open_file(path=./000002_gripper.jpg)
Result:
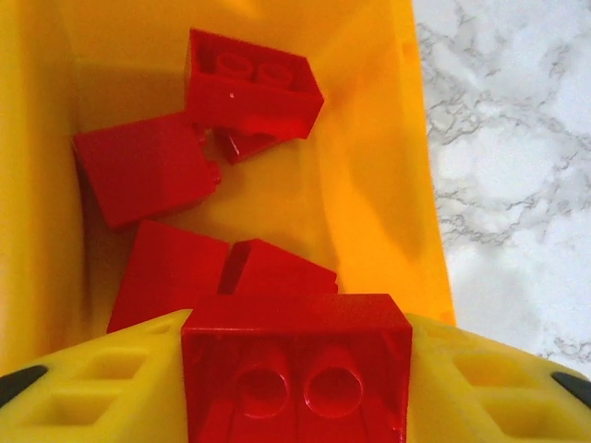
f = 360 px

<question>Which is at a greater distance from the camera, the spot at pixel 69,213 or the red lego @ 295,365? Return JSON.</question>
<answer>{"result": "spot at pixel 69,213"}</answer>
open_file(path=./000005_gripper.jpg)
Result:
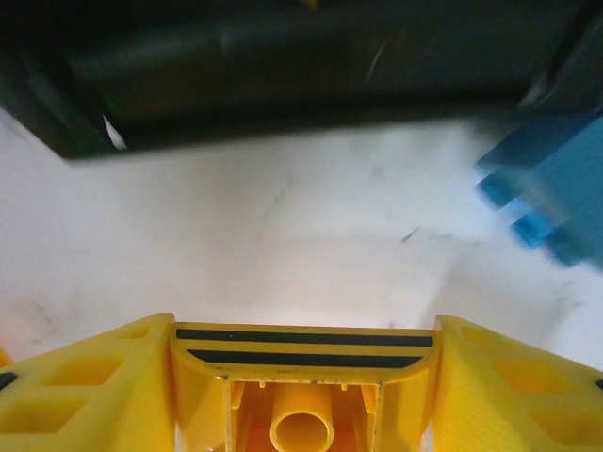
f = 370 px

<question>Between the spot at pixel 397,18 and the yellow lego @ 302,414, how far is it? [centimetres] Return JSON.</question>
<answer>{"result_cm": 8.1}</answer>
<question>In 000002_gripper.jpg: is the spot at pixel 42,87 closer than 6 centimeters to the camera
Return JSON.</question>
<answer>{"result": false}</answer>
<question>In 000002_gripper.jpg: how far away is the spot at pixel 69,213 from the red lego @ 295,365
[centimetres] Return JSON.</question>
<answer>{"result_cm": 8.5}</answer>
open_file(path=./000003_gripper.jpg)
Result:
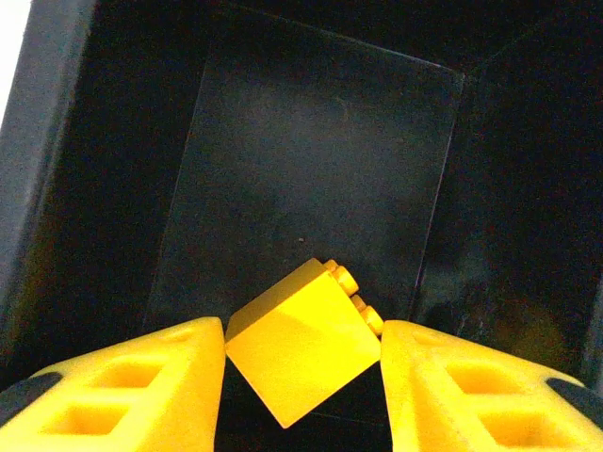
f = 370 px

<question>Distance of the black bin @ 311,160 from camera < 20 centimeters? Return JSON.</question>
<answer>{"result": true}</answer>
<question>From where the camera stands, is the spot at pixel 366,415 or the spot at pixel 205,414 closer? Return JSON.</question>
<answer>{"result": "spot at pixel 205,414"}</answer>
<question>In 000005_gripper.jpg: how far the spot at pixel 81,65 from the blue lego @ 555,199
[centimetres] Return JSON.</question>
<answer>{"result_cm": 9.9}</answer>
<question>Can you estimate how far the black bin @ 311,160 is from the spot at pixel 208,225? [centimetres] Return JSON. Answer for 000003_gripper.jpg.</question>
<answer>{"result_cm": 4.5}</answer>
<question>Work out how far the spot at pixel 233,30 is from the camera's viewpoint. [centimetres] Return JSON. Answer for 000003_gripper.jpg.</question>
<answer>{"result_cm": 13.4}</answer>
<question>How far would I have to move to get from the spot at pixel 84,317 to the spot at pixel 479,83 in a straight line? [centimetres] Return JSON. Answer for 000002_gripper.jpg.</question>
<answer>{"result_cm": 26.5}</answer>
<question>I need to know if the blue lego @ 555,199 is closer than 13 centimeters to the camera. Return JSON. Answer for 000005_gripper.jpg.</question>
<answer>{"result": true}</answer>
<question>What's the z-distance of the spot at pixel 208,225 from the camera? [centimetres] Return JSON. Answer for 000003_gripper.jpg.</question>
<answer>{"result_cm": 13.5}</answer>
